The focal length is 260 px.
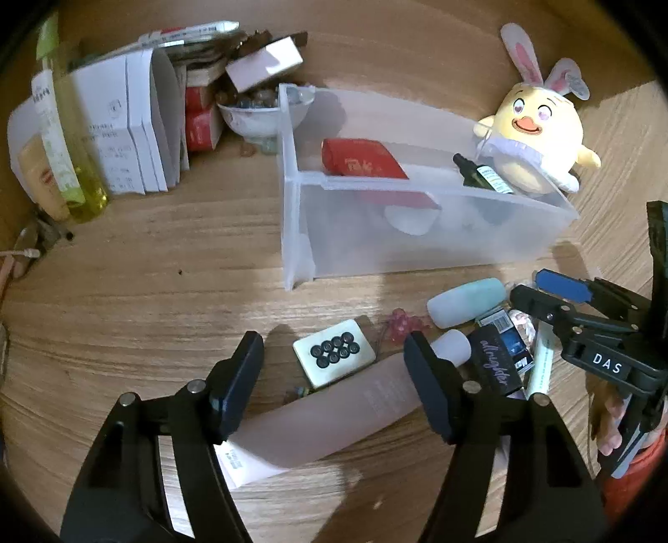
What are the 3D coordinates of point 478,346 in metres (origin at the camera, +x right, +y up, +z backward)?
(0.080, -0.043, -0.122)

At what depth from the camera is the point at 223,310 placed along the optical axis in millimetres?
138

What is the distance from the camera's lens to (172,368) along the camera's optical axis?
11.1cm

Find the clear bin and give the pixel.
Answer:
(417, 234)

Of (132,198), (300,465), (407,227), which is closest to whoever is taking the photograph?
(300,465)

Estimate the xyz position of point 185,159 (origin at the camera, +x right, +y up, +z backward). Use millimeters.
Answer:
(-146, 109, -207)

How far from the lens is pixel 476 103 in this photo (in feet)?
1.01

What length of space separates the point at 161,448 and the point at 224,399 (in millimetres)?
75

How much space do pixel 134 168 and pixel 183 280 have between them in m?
0.12

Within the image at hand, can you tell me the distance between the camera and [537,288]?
18.2 centimetres

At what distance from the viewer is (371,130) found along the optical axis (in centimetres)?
23.3

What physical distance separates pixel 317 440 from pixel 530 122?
414mm

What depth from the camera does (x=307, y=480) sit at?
0.297 feet

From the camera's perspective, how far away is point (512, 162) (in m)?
0.27

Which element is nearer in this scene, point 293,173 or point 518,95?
point 293,173

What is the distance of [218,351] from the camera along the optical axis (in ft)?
0.40

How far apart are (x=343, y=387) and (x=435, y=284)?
10.2 centimetres

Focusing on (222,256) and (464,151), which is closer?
(222,256)
